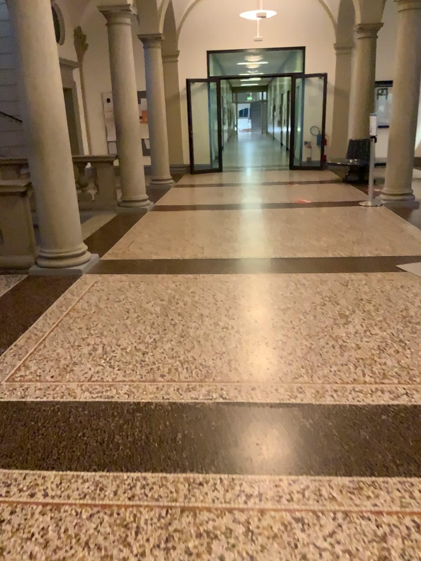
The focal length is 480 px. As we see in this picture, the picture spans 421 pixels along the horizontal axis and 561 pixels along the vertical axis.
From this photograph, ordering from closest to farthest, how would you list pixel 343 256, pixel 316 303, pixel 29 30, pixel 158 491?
pixel 158 491
pixel 316 303
pixel 29 30
pixel 343 256

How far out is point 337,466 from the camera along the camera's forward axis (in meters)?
2.07

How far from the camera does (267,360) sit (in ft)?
9.71

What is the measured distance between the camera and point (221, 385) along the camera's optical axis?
2.70 m

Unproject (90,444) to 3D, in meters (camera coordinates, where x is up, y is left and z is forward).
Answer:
(-0.76, 0.55, 2.24)

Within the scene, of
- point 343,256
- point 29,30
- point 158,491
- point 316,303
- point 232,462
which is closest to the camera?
point 158,491

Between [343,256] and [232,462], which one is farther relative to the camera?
[343,256]

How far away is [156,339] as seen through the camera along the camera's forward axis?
326 cm

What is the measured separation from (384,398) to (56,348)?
2.03m

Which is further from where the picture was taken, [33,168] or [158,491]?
[33,168]

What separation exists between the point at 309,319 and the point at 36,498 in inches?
87.1

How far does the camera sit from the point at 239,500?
1.91 metres

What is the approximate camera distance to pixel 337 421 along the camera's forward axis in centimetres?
236

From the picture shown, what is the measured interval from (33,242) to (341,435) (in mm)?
3593

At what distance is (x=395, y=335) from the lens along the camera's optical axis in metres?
3.21

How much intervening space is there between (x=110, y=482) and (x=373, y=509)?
40.9 inches

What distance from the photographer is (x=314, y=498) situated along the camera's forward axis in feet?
6.27

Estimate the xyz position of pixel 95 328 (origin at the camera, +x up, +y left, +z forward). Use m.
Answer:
(-0.35, 0.83, 3.46)

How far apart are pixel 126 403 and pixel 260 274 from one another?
7.42 feet

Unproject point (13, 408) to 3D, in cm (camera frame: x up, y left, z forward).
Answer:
(-67, 104, 255)

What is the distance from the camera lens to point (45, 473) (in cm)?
206

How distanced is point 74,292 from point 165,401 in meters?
1.92

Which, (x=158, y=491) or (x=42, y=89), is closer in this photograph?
(x=158, y=491)
